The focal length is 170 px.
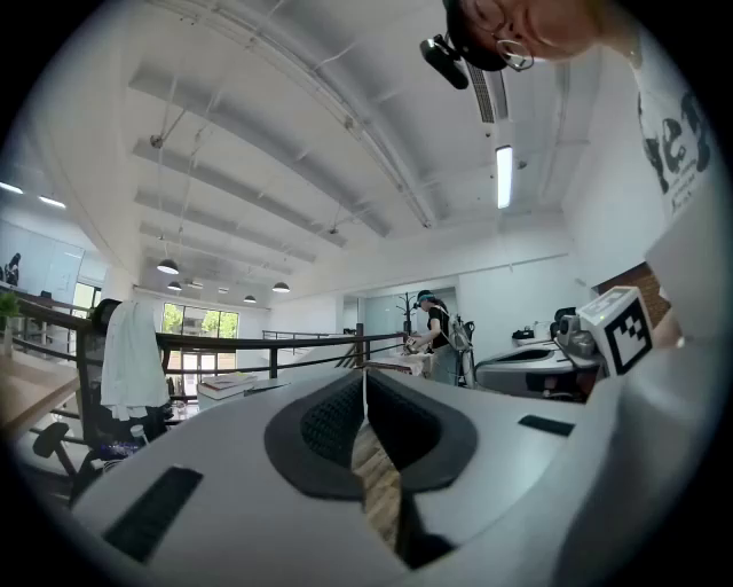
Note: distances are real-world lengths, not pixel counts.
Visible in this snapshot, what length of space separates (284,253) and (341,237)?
2.132m

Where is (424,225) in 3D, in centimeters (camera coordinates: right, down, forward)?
(149.4, -163.0, 409.8)

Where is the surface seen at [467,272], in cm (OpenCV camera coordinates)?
(239.7, -40.4, 368.2)

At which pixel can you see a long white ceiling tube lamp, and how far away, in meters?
[503, 175], 1.785 meters

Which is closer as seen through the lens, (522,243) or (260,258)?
(522,243)

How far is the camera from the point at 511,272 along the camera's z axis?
309.6 cm

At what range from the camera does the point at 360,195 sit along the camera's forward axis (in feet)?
11.351

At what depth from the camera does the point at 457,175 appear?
8.798 ft

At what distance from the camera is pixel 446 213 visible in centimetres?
386.9

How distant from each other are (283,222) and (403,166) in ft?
11.036

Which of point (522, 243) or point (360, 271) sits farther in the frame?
point (360, 271)

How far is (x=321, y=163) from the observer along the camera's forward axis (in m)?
2.587

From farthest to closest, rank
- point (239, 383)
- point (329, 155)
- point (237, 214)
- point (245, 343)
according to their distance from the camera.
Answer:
1. point (237, 214)
2. point (329, 155)
3. point (245, 343)
4. point (239, 383)

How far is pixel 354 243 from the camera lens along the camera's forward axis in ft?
18.412

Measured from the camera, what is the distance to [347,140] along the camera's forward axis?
2.178 metres

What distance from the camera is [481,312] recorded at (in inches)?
133.34

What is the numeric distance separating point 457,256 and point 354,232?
289.9 centimetres

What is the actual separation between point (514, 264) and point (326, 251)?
5.593 meters
